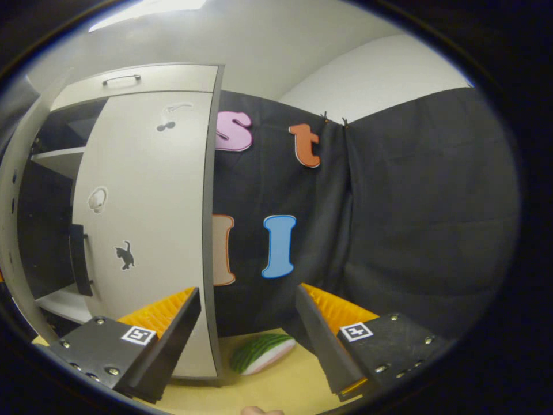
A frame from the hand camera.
Looking at the point at x=125, y=207 and the point at x=379, y=211, the one further back is the point at x=379, y=211.
Looking through the camera, the point at x=266, y=95 is about 194.4 centimetres away.
The distance from the point at x=293, y=199 to the point at x=379, y=211 is 45.4 centimetres.
